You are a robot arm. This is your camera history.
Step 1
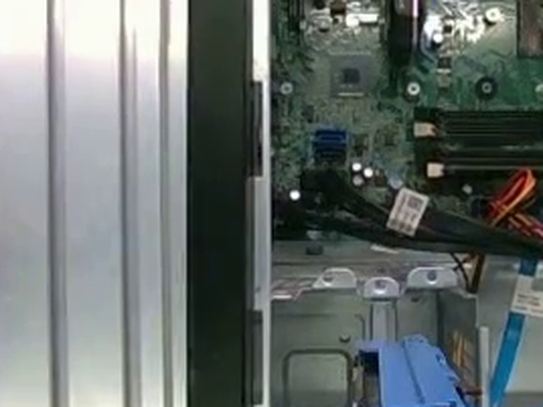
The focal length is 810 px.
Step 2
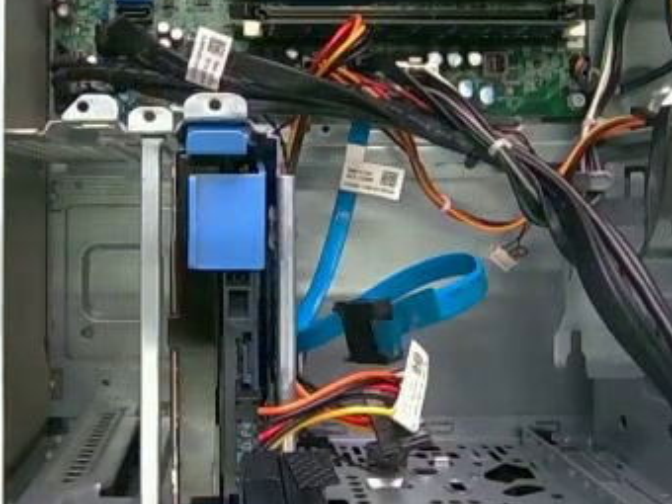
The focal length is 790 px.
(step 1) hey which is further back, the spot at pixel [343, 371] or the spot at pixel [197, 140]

the spot at pixel [343, 371]

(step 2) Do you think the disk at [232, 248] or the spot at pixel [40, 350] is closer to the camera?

the disk at [232, 248]

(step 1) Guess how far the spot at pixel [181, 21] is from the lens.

45.7 centimeters

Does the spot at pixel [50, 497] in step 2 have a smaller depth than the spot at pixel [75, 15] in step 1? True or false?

true

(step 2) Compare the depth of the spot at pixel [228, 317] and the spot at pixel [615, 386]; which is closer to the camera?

the spot at pixel [228, 317]

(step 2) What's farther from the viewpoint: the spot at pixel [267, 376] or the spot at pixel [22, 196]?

the spot at pixel [22, 196]

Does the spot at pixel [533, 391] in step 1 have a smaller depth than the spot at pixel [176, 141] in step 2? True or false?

false

